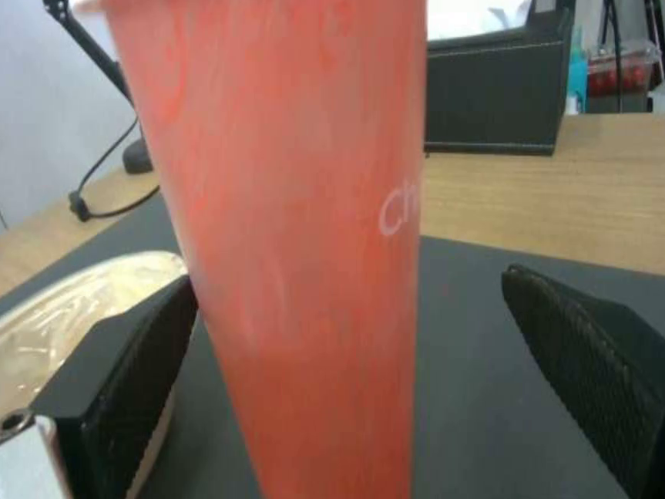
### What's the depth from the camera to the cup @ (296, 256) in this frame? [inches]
Around 3.2 inches

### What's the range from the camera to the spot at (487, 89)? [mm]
Around 403 millimetres

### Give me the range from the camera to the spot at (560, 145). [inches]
Around 16.2 inches

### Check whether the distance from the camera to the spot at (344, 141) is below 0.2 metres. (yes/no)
Yes

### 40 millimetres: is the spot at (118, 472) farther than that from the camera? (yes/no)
Yes

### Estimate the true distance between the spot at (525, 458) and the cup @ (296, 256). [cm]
Around 15.9 centimetres

